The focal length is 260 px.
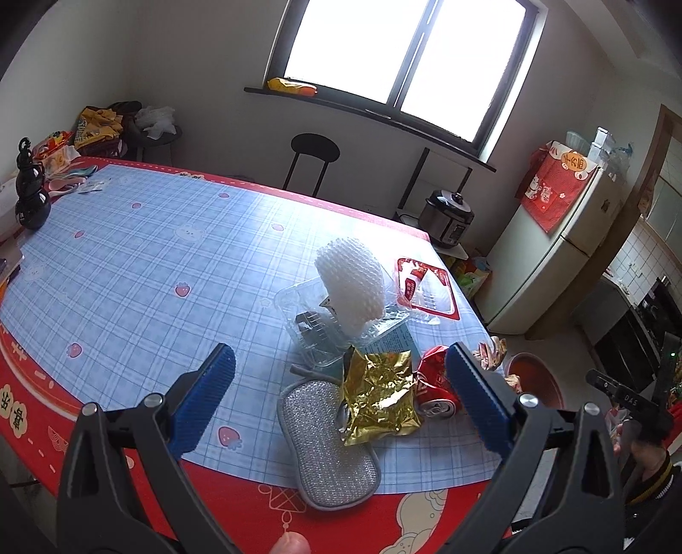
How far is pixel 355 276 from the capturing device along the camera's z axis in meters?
0.32

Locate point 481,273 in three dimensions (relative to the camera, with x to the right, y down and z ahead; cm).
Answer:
(95.9, -0.1, 161.6)

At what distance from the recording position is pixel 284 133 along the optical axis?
1.22 metres

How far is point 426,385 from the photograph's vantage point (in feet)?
0.99

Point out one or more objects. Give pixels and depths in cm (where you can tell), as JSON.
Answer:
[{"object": "tabletop", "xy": [141, 264], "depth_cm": 35.2}, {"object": "blown-out window", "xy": [409, 56]}]

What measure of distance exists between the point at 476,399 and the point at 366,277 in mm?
244

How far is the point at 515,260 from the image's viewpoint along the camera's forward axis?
1.47 meters

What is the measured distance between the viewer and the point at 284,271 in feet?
1.48

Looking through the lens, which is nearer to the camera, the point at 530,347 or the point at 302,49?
the point at 302,49

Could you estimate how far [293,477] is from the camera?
0.22 meters

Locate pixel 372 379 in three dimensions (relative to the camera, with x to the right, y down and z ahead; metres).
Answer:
(0.036, 0.124, 0.287)

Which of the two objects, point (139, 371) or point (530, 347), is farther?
point (530, 347)

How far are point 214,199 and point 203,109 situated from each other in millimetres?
944

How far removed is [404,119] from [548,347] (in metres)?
2.20

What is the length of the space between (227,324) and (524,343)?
2.15 m

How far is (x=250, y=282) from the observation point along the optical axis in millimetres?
409

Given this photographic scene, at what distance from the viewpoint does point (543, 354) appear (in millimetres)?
1651

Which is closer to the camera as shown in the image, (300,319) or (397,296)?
(300,319)
